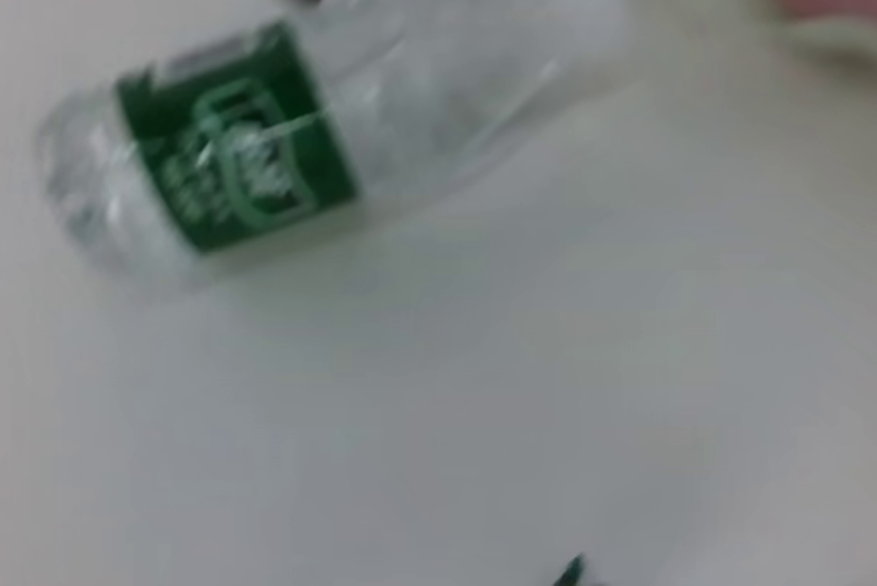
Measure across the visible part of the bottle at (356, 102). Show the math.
Real size ≈ 17.3 cm
Edges: (59, 209), (621, 7)
Size in the image = √((621 - 59)² + (209 - 7)²) = 597 px
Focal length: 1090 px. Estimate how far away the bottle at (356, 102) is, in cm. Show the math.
Depth = focal length · real size / size in the image = 1090 · 17.3 / 597 = 31.6 cm
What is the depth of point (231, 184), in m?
0.302
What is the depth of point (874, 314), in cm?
31.2
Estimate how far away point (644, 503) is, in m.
0.296
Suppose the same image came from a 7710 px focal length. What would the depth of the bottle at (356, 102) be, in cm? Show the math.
Depth = focal length · real size / size in the image = 7710 · 17.3 / 597 = 223.4 cm
